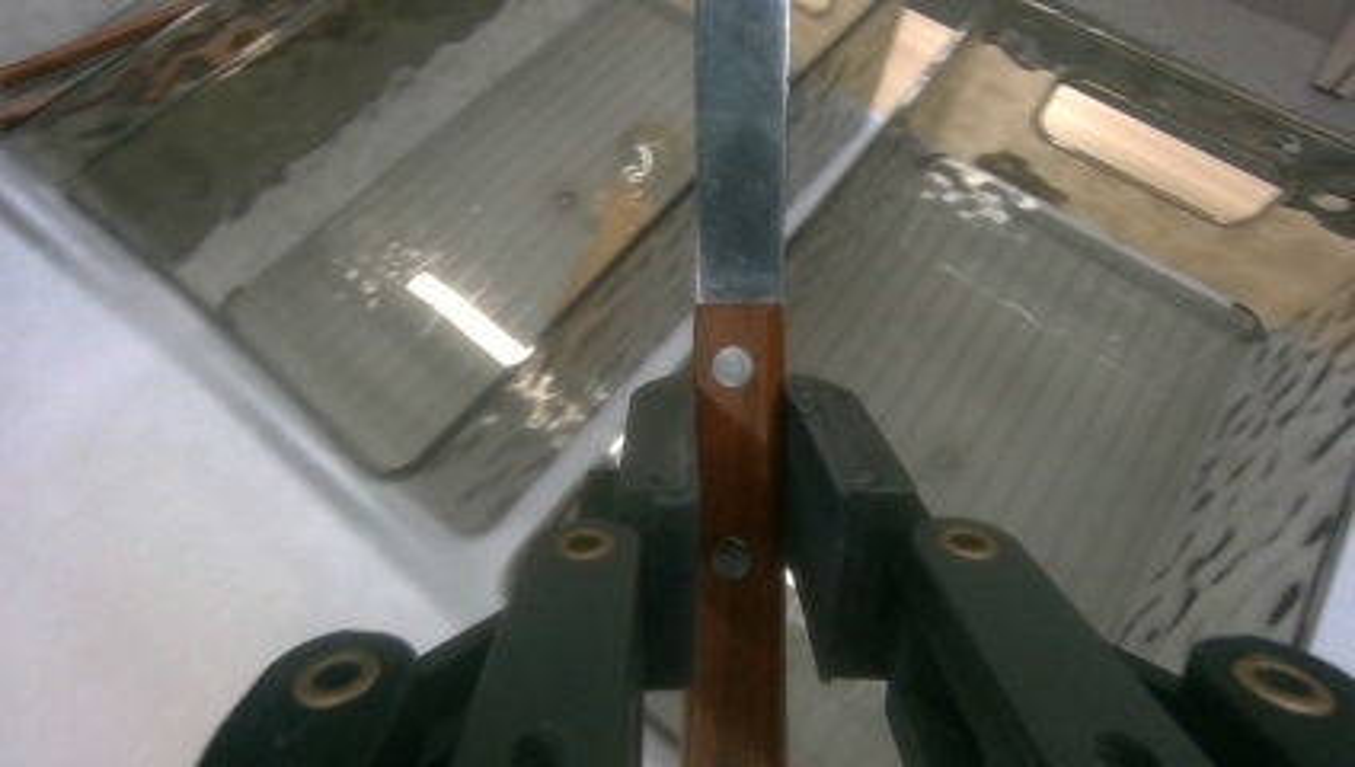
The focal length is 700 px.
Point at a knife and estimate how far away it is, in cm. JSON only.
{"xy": [736, 695], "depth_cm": 8.3}
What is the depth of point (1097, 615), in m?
0.228
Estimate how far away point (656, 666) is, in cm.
7.2
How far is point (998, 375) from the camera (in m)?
0.264
